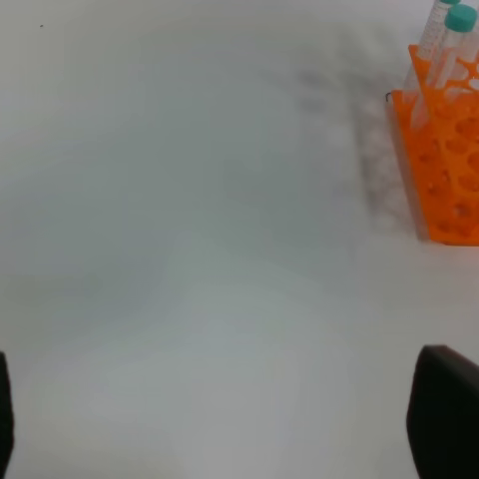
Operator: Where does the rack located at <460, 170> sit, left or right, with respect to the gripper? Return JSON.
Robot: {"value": "right"}
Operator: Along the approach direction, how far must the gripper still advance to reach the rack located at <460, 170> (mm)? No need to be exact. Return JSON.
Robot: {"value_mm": 340}
